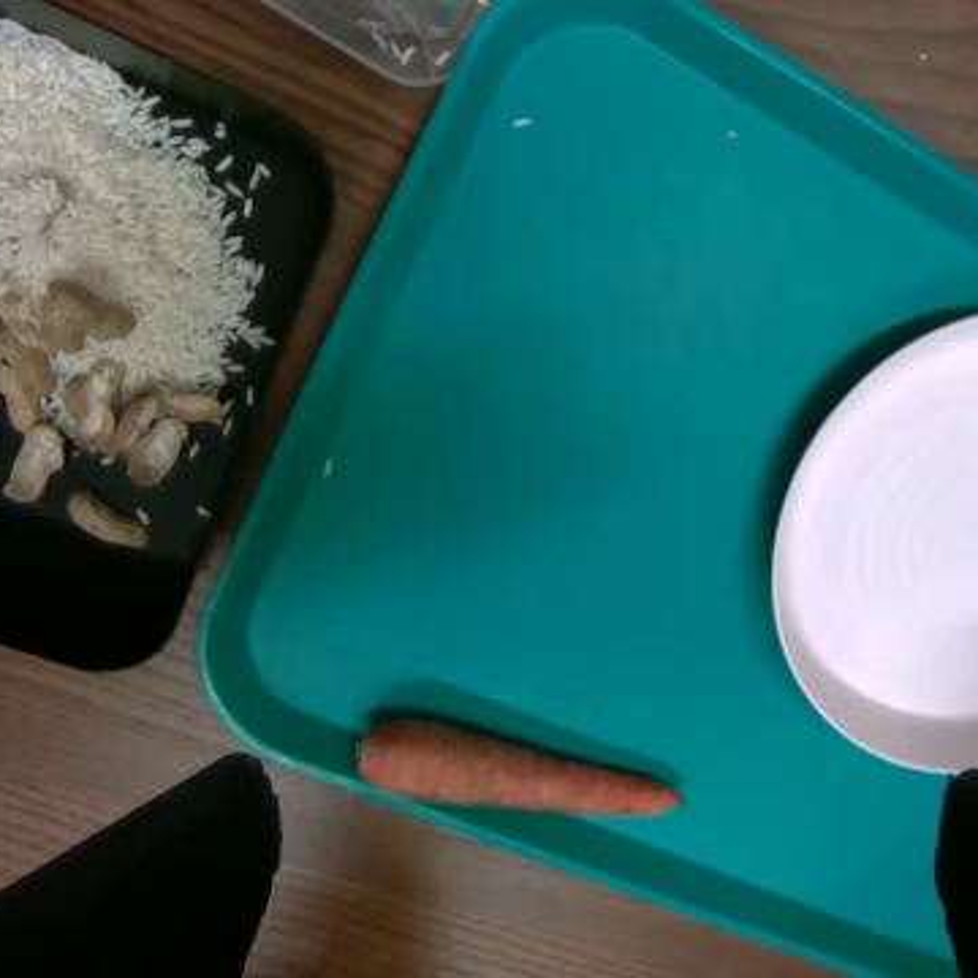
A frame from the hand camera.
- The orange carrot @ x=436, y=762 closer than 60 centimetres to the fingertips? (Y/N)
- Y.
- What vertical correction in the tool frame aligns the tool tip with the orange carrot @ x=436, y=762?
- Down by 16.4 centimetres.
